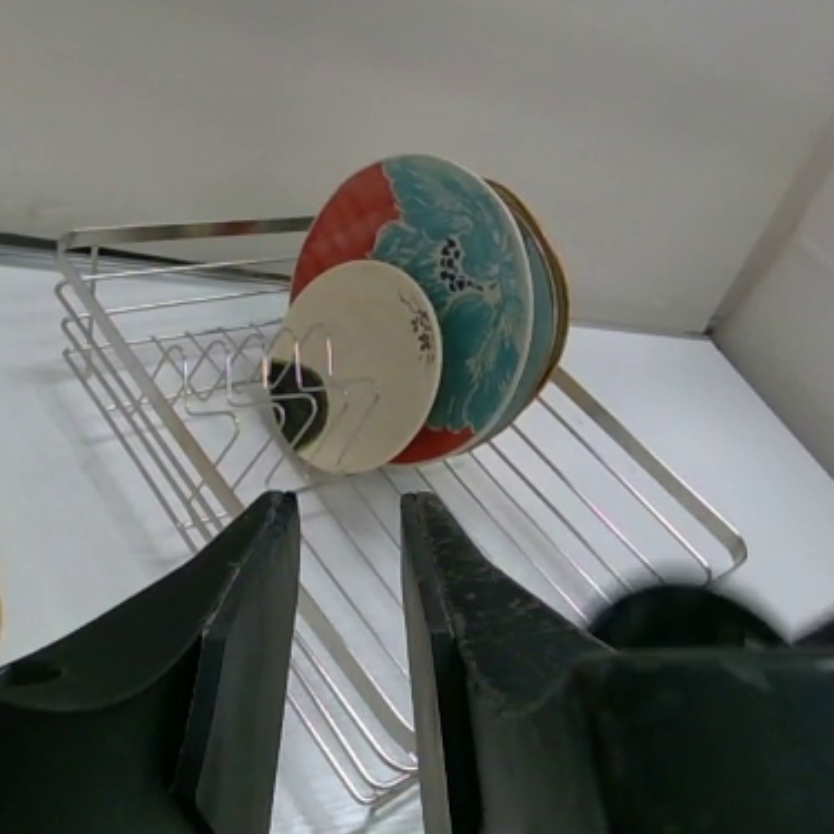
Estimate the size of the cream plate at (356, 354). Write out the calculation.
Actual span ~ 14.9 cm
Edges: (314, 464), (398, 270)
Span in the image = sqrt((398 - 314)**2 + (464 - 270)**2) = 211 px
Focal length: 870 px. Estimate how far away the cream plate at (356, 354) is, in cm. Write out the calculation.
Depth = focal length * actual span / span in the image = 870 * 14.9 / 211 = 61.4 cm
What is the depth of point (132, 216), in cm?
74.4
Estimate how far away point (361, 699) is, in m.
0.505
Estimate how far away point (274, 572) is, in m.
0.125
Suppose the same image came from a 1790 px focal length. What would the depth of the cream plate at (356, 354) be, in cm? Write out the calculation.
Depth = focal length * actual span / span in the image = 1790 * 14.9 / 211 = 126.4 cm
